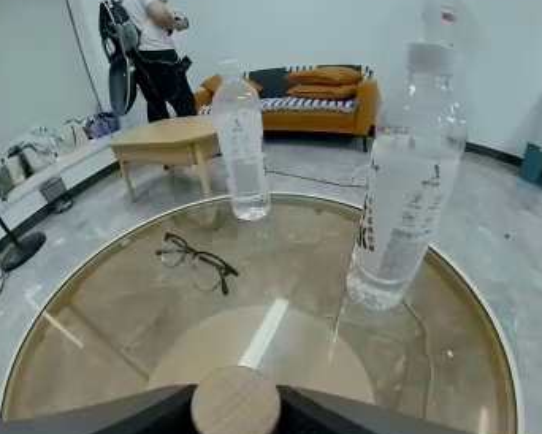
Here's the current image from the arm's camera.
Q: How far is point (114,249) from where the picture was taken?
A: Its depth is about 39.8cm.
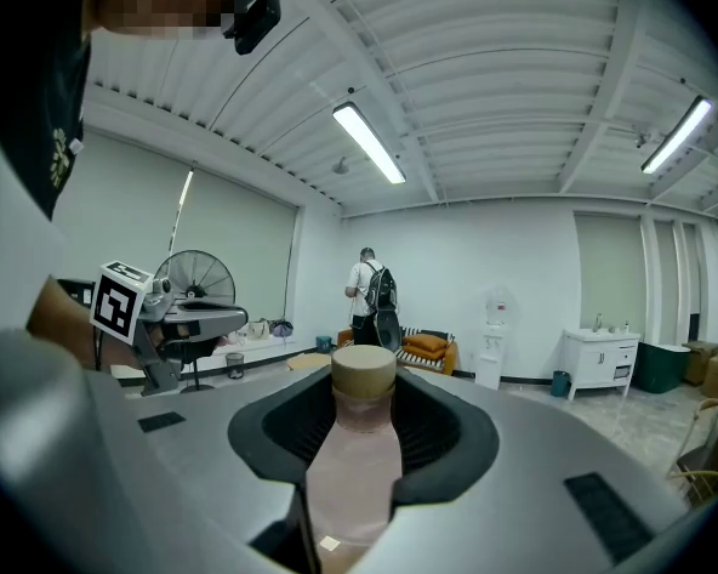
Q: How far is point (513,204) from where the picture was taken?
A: Its depth is about 214.4cm.
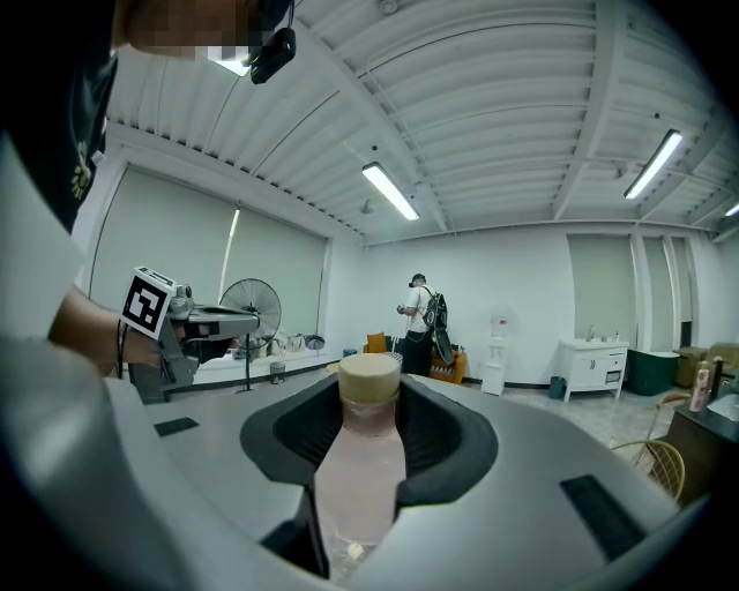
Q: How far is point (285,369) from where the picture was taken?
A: Its depth is about 260.9cm.
